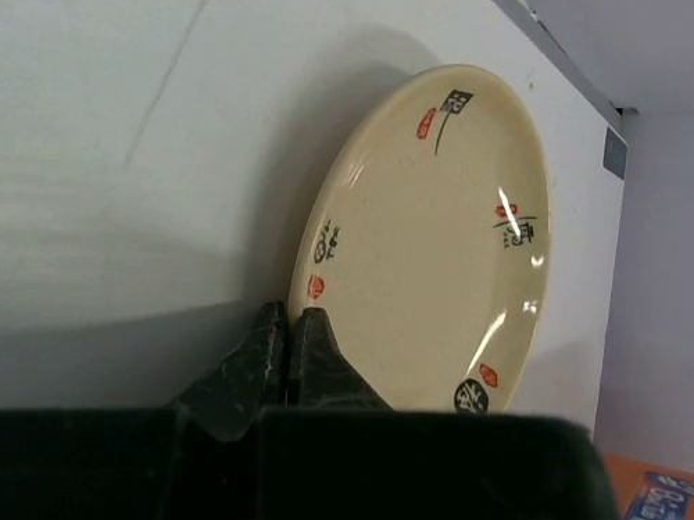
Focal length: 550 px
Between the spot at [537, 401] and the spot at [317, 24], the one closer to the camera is the spot at [317, 24].
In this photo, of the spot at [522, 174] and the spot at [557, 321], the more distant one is the spot at [557, 321].
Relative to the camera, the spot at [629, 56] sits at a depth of 0.434m.
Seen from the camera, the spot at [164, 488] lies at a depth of 0.039m.
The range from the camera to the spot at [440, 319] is 0.217m.
